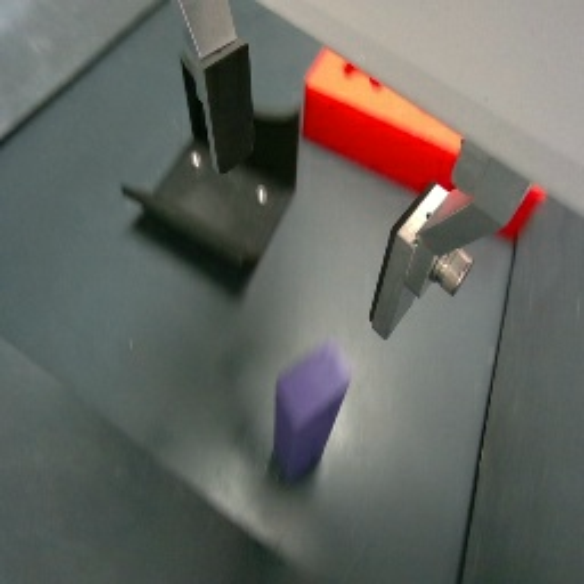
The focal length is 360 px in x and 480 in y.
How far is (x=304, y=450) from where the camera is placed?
0.664ft

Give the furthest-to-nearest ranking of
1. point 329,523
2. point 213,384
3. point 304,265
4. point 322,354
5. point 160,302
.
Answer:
point 304,265 → point 160,302 → point 213,384 → point 329,523 → point 322,354

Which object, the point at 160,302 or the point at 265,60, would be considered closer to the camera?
the point at 160,302

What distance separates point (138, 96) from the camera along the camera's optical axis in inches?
16.19

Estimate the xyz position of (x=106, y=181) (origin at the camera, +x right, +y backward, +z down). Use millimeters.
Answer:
(-180, -355, -83)

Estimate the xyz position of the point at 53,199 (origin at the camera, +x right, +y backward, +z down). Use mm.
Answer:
(-225, -343, -67)

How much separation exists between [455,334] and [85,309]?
1.020 ft

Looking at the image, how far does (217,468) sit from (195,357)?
68mm

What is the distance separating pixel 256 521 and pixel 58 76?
1.374 ft

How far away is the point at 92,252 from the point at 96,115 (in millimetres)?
148

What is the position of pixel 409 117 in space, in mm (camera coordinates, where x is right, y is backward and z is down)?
(118, -336, -124)

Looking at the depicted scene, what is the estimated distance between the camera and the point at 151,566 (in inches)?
7.25

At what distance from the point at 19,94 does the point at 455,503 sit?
50.2 centimetres

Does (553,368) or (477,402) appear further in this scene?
(477,402)

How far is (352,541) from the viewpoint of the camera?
233 mm

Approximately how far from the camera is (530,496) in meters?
0.218

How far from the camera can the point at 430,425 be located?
0.874 feet

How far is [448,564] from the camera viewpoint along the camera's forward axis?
0.753 feet

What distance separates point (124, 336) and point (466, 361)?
27.9 centimetres

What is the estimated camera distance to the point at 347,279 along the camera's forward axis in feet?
1.043

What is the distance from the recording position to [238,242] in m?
0.321

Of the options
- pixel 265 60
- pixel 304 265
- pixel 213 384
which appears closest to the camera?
pixel 213 384

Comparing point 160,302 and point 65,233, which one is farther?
point 65,233
